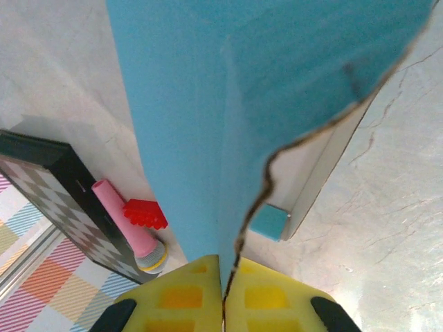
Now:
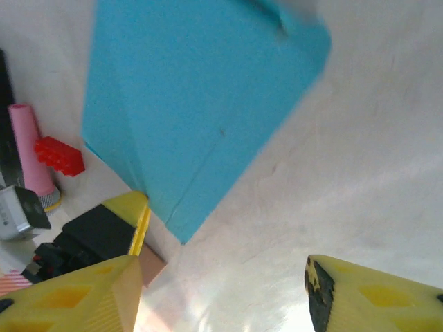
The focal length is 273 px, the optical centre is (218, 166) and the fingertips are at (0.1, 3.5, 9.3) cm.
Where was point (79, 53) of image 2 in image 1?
[116, 115]
